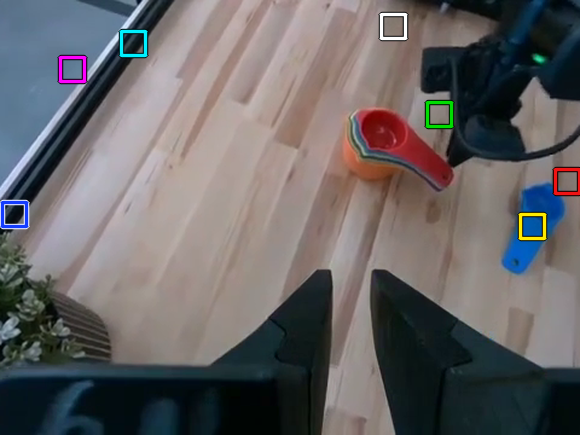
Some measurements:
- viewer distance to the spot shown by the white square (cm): 64.0
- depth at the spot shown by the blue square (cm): 47.4
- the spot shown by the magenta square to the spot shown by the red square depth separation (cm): 109.1
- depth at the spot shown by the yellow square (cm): 48.1
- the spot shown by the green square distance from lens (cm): 57.1
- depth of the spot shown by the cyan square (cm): 58.4
